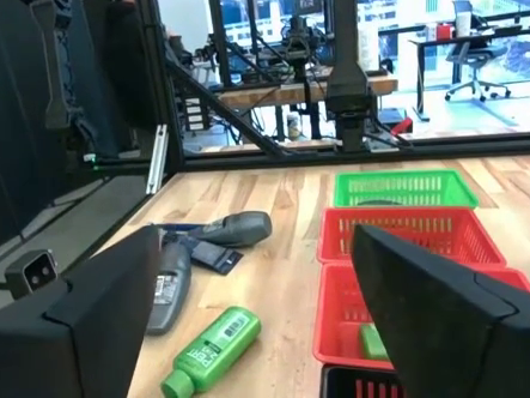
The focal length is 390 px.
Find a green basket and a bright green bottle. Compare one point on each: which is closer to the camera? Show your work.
Green basket: pixel (401, 187), depth: about 52.8 cm
Bright green bottle: pixel (207, 357), depth: about 30.8 cm
Depths: 30.8 < 52.8
Closer to the camera: bright green bottle
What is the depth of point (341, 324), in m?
0.346
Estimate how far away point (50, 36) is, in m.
0.823
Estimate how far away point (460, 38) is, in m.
3.772
